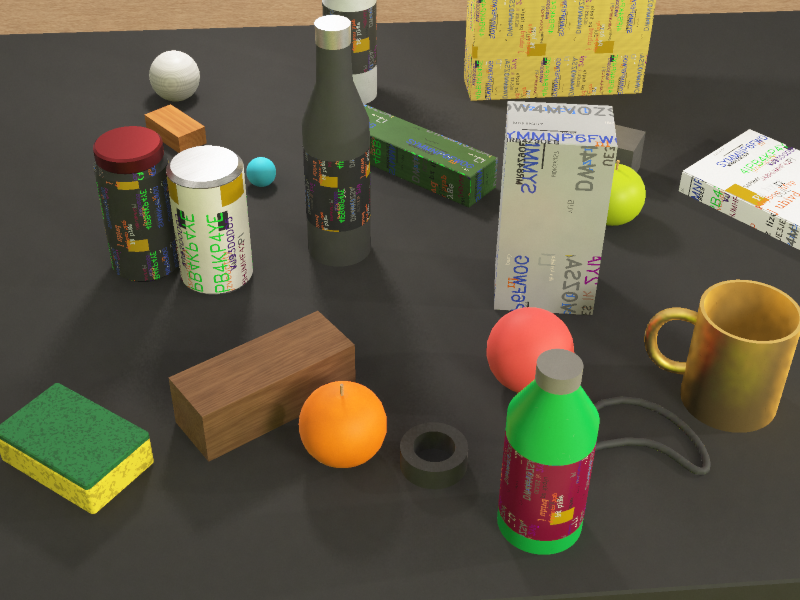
Query: What's the distance from my viewpoint to the sponge @ column 75, row 447? Use a full sentence.
Result: The sponge @ column 75, row 447 has a depth from the camera of 83.2 cm.
Query: Please give distance of the point at column 650, row 2 from the can @ column 210, row 219. Use a full sentence.
Result: The point at column 650, row 2 and the can @ column 210, row 219 are 58.7 cm apart.
Query: What's the distance from my viewpoint to the box @ column 553, row 205? Use a full sentence.
Result: The range from the camera to the box @ column 553, row 205 is 93.8 cm.
